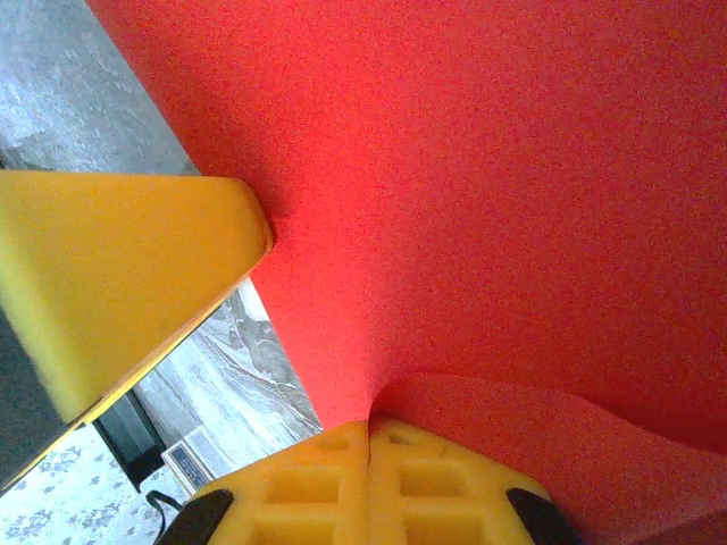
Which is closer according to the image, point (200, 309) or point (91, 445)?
point (200, 309)

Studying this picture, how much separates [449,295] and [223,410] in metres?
0.163

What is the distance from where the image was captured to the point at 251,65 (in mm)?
66

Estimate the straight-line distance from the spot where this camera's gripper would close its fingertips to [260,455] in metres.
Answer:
0.110

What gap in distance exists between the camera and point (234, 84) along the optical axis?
0.234ft

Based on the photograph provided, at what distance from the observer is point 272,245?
0.281 ft

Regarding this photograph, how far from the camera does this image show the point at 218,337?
14.8 centimetres

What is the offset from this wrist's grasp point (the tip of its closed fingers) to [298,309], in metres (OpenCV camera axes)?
(-0.015, -0.028, 0.000)

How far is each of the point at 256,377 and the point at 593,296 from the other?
11.3cm

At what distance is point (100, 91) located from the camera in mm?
120

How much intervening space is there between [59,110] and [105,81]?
62mm

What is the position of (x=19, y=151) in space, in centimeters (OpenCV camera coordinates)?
(-20.5, -7.2, 26.1)

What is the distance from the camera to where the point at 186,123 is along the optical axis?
91 mm

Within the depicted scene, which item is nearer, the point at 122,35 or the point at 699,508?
the point at 699,508

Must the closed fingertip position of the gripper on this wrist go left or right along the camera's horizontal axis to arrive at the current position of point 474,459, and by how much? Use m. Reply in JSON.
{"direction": "right", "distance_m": 0.017}

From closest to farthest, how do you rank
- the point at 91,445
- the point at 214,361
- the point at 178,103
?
the point at 178,103 < the point at 214,361 < the point at 91,445

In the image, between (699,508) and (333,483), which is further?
(333,483)

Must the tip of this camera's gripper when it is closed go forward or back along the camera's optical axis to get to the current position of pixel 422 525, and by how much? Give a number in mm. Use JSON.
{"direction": "back", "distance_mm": 35}

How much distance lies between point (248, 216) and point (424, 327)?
0.036 meters

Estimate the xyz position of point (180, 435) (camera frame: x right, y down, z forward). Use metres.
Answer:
(-0.146, 0.128, 0.347)

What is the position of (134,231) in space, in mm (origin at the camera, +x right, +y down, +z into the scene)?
(-33, -6, 64)

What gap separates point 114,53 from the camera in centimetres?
10.2

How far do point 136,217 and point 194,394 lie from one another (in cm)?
18.1

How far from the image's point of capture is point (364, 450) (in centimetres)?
7.5

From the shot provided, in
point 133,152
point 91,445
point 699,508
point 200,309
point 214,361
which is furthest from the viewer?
point 91,445

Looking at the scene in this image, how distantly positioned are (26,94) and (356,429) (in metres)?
0.199

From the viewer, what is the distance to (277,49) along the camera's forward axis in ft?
0.199
